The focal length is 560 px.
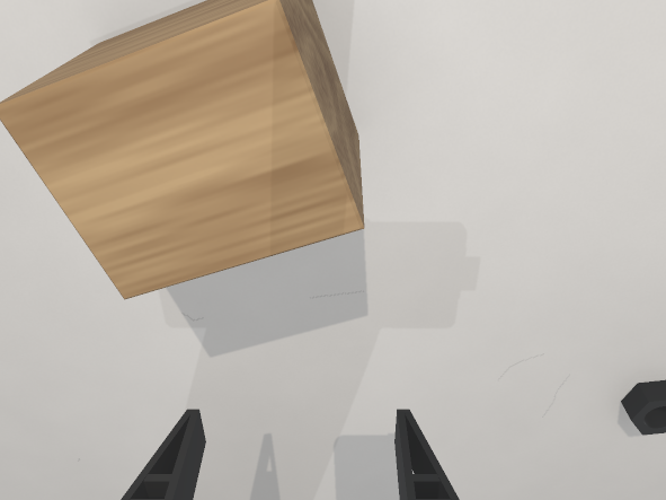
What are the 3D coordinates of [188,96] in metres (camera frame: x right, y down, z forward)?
(-0.027, -0.029, 0.106)

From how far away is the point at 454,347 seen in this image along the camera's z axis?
0.697 feet

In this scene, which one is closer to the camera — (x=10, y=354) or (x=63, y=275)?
(x=63, y=275)

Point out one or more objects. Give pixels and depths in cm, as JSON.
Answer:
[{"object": "block", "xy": [197, 139], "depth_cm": 11.0}, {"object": "nut", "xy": [650, 400], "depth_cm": 21.3}]

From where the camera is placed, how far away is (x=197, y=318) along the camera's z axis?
0.207 m

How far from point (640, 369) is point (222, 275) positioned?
16.5 centimetres

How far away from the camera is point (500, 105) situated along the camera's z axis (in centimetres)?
16.3

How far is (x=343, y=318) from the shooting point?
0.206 metres

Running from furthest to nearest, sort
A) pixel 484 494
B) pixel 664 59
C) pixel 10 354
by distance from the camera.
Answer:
1. pixel 484 494
2. pixel 10 354
3. pixel 664 59

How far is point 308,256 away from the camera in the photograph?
0.630ft

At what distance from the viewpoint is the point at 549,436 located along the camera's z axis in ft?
0.782

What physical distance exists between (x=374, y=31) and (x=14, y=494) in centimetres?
26.4

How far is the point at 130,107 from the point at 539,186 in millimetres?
125

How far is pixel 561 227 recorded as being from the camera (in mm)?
184

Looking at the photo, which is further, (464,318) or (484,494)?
(484,494)

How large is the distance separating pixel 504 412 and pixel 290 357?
0.304 feet

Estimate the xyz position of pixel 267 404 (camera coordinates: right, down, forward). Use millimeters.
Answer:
(-27, 64, 231)

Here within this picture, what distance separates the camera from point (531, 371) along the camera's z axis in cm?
21.9
